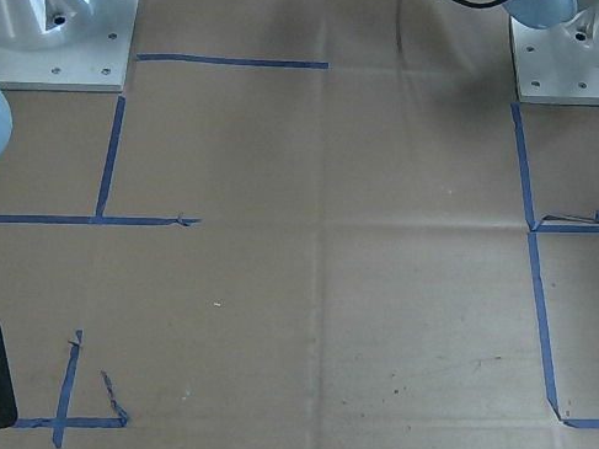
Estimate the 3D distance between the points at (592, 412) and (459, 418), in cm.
13.6
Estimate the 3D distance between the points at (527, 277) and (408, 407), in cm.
20.5
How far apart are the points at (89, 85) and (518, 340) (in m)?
0.60
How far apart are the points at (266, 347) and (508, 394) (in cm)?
25.5
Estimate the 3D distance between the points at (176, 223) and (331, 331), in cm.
22.1
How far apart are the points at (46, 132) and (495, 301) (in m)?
0.57
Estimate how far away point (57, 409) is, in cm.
85.0
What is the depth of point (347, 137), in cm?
103.5
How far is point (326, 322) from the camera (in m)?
0.91
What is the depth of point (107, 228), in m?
0.95
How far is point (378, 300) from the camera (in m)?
0.93
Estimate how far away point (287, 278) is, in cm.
93.7
